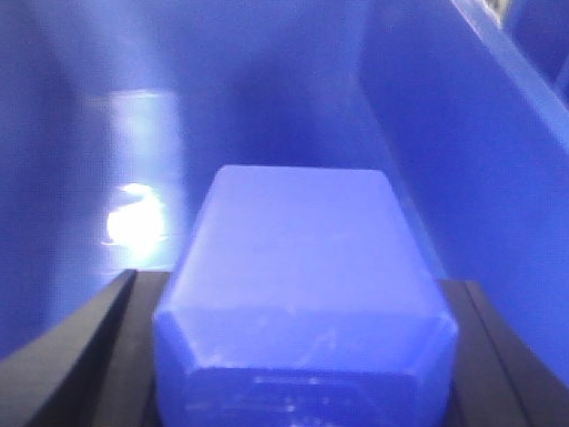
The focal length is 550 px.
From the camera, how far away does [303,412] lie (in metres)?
0.07

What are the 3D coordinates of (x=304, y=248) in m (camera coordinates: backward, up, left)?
(-0.092, -0.006, -0.003)

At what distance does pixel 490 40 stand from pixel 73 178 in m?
0.34

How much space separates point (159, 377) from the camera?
0.08 m

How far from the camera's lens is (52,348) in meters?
0.09

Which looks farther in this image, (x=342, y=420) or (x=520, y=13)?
(x=520, y=13)

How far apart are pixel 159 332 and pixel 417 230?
387mm

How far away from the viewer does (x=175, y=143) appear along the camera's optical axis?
497mm

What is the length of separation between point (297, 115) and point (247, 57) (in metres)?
0.08

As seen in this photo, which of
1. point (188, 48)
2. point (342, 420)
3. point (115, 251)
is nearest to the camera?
point (342, 420)

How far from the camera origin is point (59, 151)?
0.48 meters

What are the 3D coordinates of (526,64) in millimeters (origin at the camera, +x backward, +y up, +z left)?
(-316, 86, -139)

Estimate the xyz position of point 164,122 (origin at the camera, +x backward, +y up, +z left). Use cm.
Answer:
(-51.5, 8.6, 11.3)

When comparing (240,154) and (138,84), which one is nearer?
(240,154)

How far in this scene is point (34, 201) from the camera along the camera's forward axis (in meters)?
0.42

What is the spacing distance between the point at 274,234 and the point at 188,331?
0.03 metres

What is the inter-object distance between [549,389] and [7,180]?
378 millimetres

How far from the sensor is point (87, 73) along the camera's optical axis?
1.661 ft

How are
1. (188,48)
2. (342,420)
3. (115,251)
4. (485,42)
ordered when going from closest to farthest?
(342,420), (485,42), (115,251), (188,48)

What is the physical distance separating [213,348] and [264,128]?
0.45 m

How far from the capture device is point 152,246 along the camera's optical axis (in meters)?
0.42

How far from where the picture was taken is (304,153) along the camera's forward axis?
495 mm

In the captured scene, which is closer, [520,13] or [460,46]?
[460,46]
